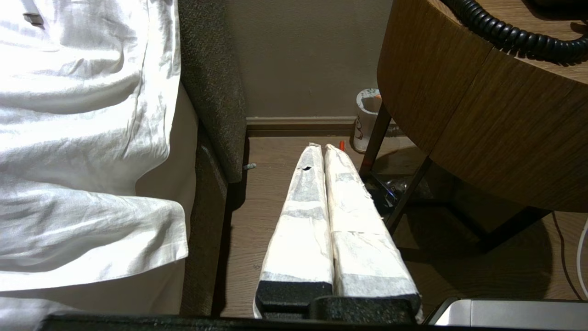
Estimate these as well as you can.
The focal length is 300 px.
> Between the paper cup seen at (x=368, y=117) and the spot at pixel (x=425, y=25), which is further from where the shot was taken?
paper cup seen at (x=368, y=117)
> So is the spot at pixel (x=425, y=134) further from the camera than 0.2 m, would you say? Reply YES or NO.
YES
